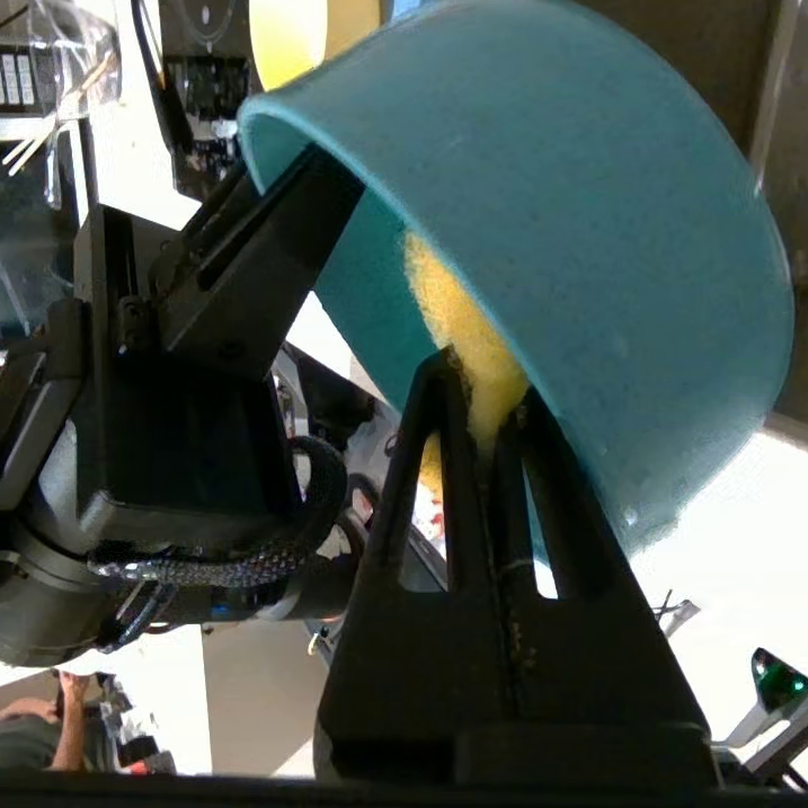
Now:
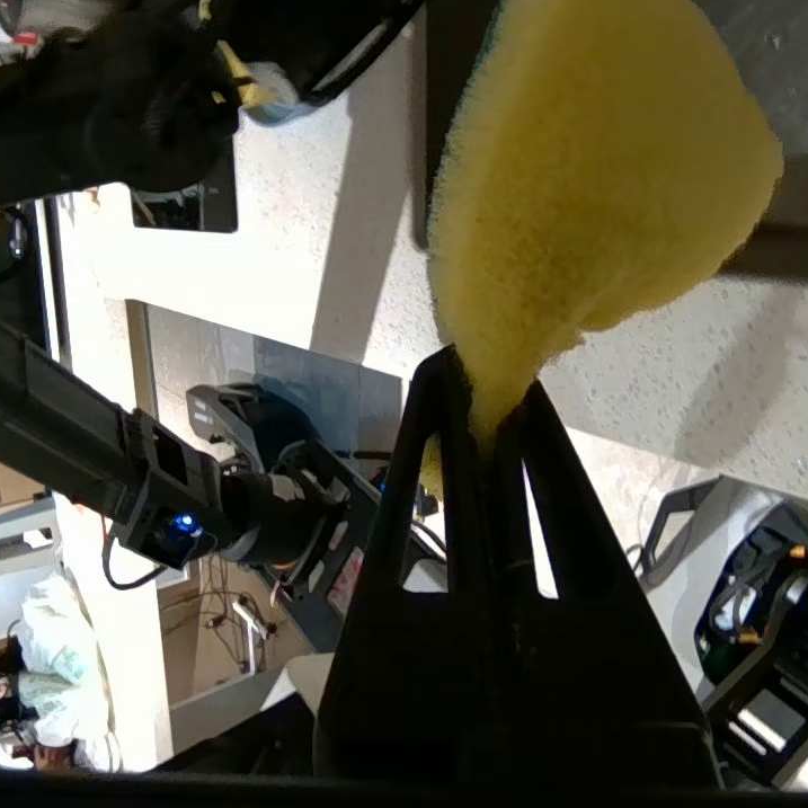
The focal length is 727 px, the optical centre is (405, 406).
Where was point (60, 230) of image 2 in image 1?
[98, 169]
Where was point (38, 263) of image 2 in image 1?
[75, 205]
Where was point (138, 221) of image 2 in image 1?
[178, 174]
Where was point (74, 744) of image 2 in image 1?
[114, 671]
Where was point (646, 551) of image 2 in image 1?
hidden
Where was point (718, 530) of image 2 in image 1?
hidden
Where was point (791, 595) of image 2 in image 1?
out of view
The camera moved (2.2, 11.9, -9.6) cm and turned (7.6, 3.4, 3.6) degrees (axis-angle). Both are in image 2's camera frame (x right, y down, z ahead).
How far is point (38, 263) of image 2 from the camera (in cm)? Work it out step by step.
In image 1: (75, 205)
Lens distortion: small
Without the rotation = (75, 205) rotated by (-7.6, -3.4, -3.6) degrees = (22, 324)
Disparity in y = 324 - 263 = 61 px
Pixels from centre = 324 - 406 = -82 px
Depth = (focal length × move down - pixels from centre × move ahead) / disparity = (727 × 11.9 - (-82) × (-9.6)) / 61 = (8651.3 - 787.2) / 61 = 7864.1 / 61 = 128.9 cm
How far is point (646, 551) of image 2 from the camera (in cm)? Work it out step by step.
In image 1: hidden, so can't triangulate
Depth ≈ 118.3 cm
